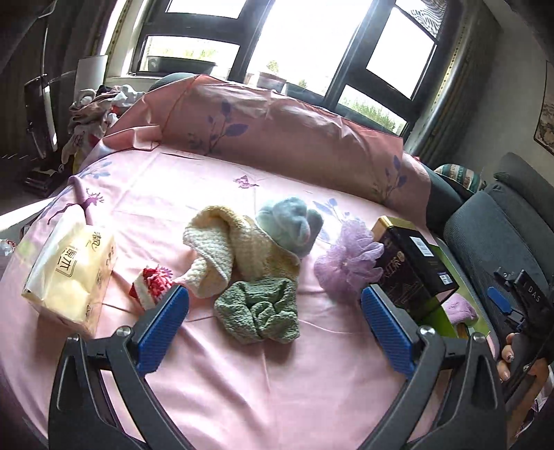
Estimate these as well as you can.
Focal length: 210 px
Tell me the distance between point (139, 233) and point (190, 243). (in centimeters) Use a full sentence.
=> The real-world distance between point (139, 233) and point (190, 243) is approximately 9.6 centimetres.
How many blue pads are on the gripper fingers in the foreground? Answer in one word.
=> Two
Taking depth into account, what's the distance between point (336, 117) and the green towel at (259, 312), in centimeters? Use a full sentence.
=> Taking depth into account, point (336, 117) and the green towel at (259, 312) are 65.0 centimetres apart.
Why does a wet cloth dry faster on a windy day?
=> Wind carries away the moist air near the cloth, so water evaporates more quickly.
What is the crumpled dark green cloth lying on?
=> A pink floral sheet
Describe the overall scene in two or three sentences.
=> An assortment of soft items and packages is spread over a pink floral sheet in a room with bright, dark-framed windows. Among them are a crumpled green cloth, a beige fabric item, a fluffy purple item and a black box. Dark cushions and another black gripper device can be seen on the right.
